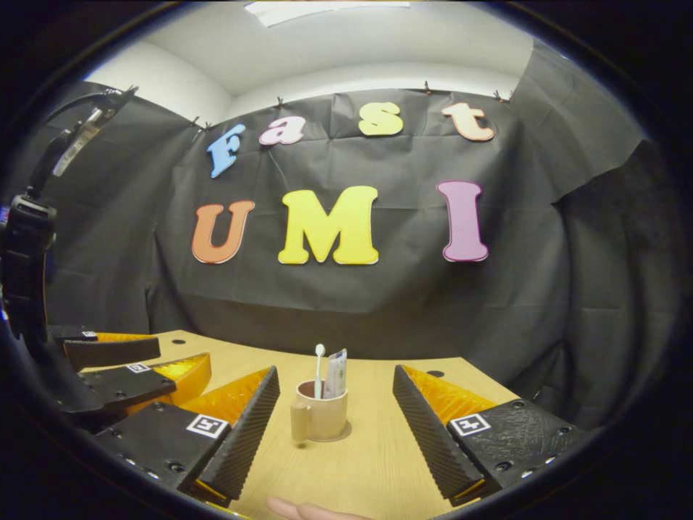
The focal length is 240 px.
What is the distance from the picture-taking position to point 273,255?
837 mm

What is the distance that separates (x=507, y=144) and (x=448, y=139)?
0.268 meters

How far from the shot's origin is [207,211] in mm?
952

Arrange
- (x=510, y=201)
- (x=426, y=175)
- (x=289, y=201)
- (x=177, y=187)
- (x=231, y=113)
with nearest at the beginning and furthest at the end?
(x=510, y=201) < (x=426, y=175) < (x=289, y=201) < (x=177, y=187) < (x=231, y=113)

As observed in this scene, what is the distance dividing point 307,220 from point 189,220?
669 mm

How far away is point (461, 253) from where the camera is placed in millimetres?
666

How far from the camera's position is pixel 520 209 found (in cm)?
62.9

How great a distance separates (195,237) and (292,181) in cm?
55.2

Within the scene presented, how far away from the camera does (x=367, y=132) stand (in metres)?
0.896

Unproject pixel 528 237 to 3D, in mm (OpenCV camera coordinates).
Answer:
(625, -91, 609)

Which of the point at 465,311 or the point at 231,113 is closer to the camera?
the point at 465,311

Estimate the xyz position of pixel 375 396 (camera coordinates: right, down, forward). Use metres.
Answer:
(0.069, 0.348, 0.435)

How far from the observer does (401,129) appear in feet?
2.835

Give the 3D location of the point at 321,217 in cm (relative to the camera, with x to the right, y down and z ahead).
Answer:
(-9.1, -17.8, 83.9)

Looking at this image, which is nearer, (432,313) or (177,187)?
(432,313)

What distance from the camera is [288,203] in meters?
0.881

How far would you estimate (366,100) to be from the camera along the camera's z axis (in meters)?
0.933

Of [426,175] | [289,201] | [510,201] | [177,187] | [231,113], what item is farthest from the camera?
[231,113]

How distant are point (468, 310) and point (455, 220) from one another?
33.1cm

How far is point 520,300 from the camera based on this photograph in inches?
23.21

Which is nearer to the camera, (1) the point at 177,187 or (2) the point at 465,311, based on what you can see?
(2) the point at 465,311

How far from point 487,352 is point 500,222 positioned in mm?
498

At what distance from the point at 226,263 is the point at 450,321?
879 millimetres
